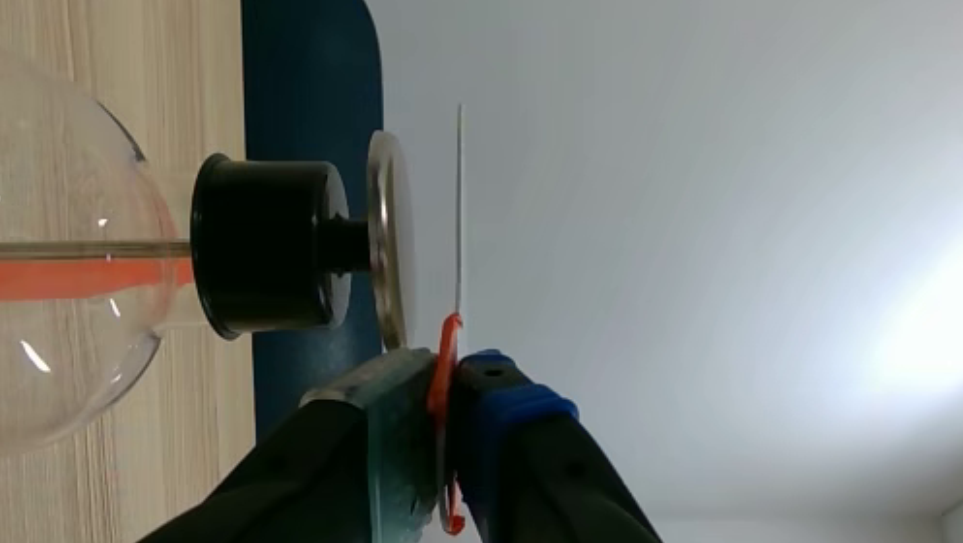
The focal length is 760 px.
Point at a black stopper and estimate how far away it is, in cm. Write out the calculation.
Position in the image: (278, 245)
Edge pixels: (193, 250), (368, 228)
Span in the image = √((368 - 193)² + (250 - 228)²) = 176 px
True span ≈ 3.4 cm
Depth = focal length × true span / span in the image = 760 × 3.4 / 176 = 14.7 cm
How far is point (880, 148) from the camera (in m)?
1.167
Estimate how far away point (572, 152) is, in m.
1.176
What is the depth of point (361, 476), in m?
0.098
